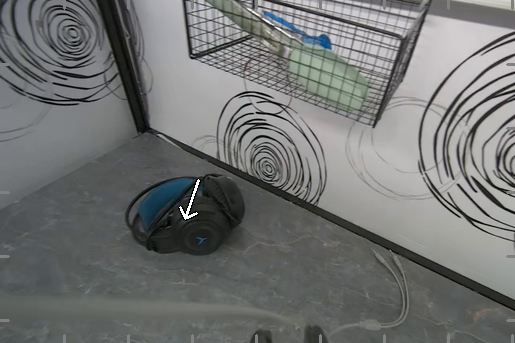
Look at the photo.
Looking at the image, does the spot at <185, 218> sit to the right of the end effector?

No

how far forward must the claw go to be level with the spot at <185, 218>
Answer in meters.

About 0.317 metres

